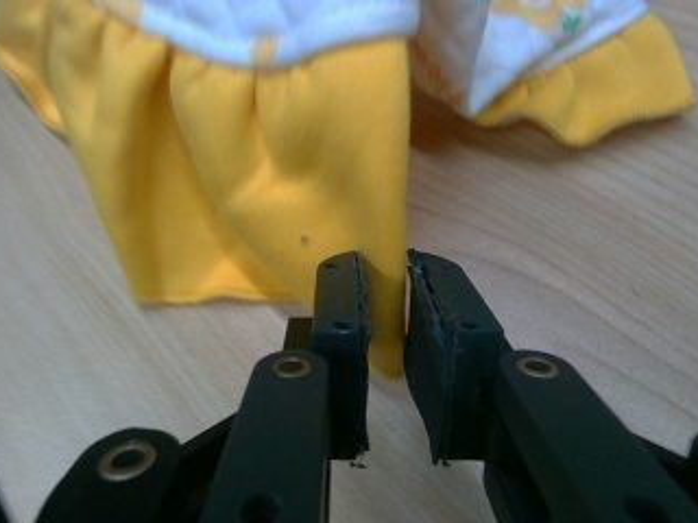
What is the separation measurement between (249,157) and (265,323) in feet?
0.155

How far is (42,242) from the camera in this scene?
0.534ft

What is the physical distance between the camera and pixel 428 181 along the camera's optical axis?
14.6 cm

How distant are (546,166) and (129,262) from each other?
0.124 metres

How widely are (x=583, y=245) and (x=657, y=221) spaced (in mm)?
21

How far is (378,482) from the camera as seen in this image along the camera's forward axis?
4.44 inches

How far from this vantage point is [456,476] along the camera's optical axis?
4.36 inches

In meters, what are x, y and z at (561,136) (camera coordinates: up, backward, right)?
(0.038, -0.142, 0.064)

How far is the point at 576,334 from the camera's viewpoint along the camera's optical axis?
0.392ft

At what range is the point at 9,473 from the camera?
12.9cm

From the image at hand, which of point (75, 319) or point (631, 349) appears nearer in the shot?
point (631, 349)

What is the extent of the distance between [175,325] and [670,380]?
5.13 inches

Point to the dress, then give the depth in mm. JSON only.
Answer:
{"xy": [265, 164], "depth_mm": 108}

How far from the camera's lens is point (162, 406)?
130 millimetres

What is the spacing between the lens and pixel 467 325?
2.89 inches

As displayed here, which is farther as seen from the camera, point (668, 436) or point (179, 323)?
point (179, 323)

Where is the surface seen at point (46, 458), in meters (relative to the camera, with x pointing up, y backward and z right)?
(-0.055, -0.129, -0.084)

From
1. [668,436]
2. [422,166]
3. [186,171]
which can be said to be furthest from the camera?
[422,166]
